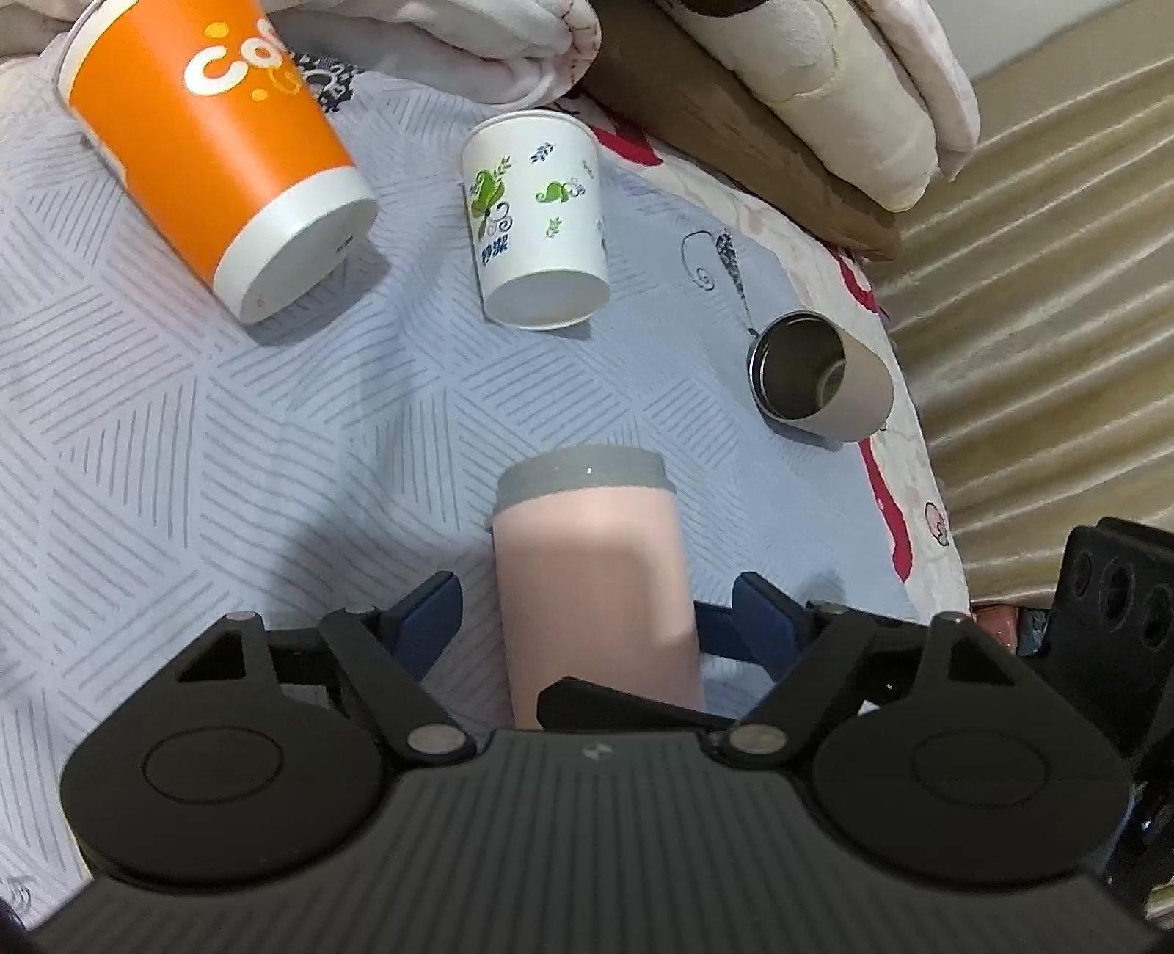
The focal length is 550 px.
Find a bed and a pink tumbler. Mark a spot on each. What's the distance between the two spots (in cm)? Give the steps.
Bed: at (219, 439), depth ~ 13.6 cm
Pink tumbler: at (594, 587), depth ~ 14.7 cm
Offset in the image plane ~ 12.0 cm
Depth offset = 14.7 - 13.6 = 1.1 cm
Distance = sqrt(offset in the image plane**2 + depth offset**2) = sqrt(12.0**2 + 1.1**2) = 12.1 cm
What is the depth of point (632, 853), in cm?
4.3
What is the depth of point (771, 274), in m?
0.47
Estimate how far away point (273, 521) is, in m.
0.14
